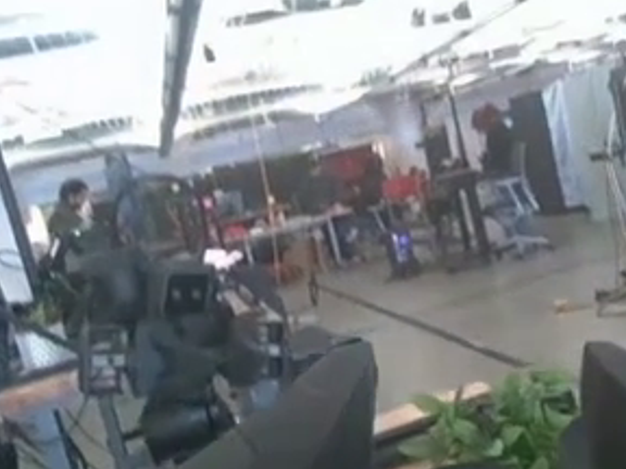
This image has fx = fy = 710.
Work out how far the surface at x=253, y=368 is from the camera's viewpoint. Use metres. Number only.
0.6
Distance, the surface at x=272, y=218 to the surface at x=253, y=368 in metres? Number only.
3.9
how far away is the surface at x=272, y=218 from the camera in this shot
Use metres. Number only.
4.6
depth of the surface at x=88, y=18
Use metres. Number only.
4.2
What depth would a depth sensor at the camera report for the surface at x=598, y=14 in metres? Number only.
4.0
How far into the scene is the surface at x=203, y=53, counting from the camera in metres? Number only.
4.5
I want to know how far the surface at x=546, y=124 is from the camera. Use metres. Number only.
4.3
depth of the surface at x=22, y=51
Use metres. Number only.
4.1
